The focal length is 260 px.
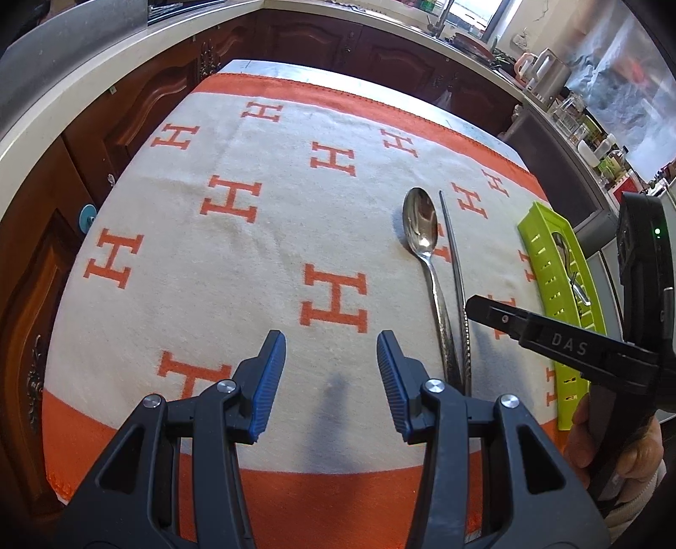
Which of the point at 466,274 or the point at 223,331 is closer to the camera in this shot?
the point at 223,331

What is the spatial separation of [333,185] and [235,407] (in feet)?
0.662

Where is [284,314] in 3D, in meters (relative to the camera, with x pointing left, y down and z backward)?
(0.034, 0.026, -0.165)

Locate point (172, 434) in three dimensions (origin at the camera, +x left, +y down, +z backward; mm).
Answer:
(53, 53, -61)

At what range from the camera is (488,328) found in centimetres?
20.5

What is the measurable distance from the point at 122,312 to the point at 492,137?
2.252 ft

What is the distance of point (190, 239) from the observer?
6.60 inches

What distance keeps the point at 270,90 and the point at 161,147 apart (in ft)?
0.584

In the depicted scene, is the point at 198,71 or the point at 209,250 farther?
the point at 198,71

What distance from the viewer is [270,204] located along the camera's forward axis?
200mm

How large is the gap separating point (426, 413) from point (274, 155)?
0.239m

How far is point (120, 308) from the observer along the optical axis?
131mm

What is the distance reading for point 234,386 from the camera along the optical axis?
76 mm

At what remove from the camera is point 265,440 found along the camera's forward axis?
0.413 feet

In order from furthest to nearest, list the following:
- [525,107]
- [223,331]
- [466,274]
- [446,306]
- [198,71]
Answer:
1. [525,107]
2. [198,71]
3. [466,274]
4. [446,306]
5. [223,331]

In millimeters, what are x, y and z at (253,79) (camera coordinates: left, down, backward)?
(123, -286, -292)

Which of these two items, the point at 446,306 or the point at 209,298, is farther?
the point at 446,306

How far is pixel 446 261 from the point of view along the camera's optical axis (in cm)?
22.6

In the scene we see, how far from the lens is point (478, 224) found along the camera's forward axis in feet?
0.876

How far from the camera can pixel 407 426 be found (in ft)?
0.225

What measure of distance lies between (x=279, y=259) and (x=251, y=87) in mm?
280

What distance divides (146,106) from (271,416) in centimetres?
44.0

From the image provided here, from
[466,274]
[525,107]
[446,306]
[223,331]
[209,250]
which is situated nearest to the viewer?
[223,331]
